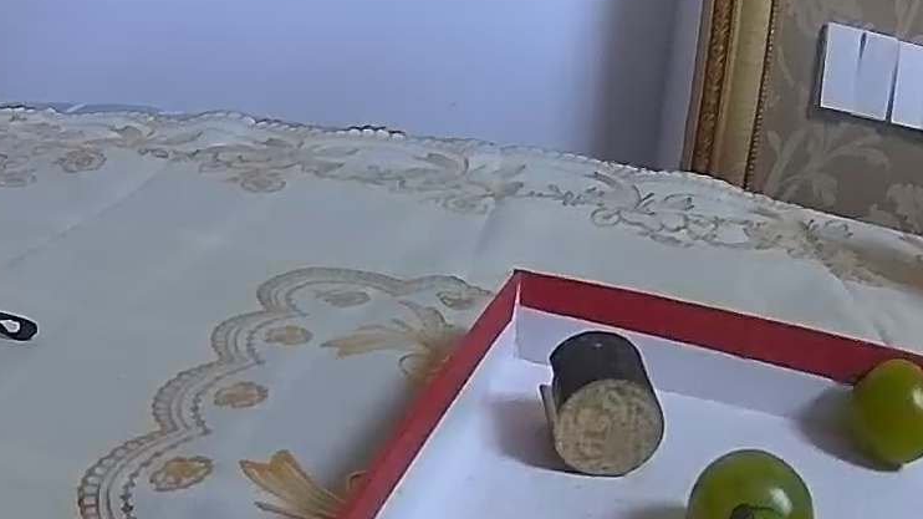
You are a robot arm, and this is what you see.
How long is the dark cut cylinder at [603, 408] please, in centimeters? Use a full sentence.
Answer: Measured end to end, the dark cut cylinder at [603, 408] is approximately 4.5 centimetres.
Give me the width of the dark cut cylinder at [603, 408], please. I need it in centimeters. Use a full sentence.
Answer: The dark cut cylinder at [603, 408] measures 3.2 centimetres across.
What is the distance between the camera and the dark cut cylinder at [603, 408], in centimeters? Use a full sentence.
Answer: The image puts the dark cut cylinder at [603, 408] at a depth of 26.3 centimetres.
